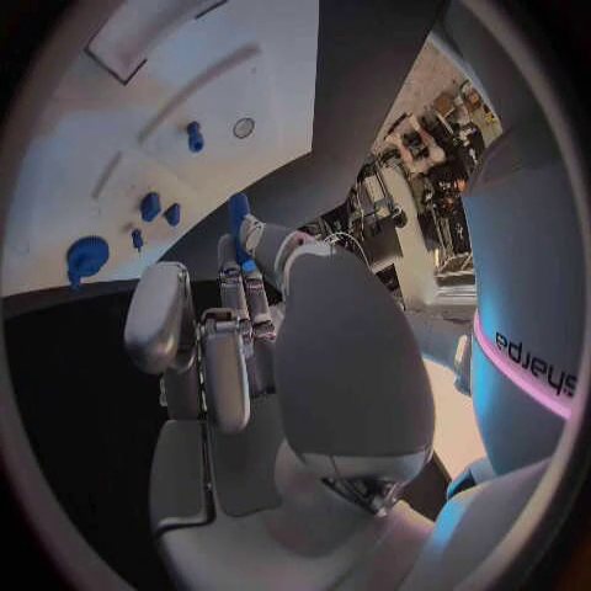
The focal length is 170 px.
Input: Give the depth of pixel (382, 218) relative to the camera. No need to be exact. Reply in plain English.
Output: I'd say 1316 mm.
Input: Estimate the distance between the camera and the blue peg at (193, 134). No need to be exact. Reply in plain English.
Output: Close to 95 mm.
Input: Say which is more distant from the camera: pixel (248, 174) or pixel (190, 259). Reply in plain English.
Output: The more distant is pixel (190, 259).
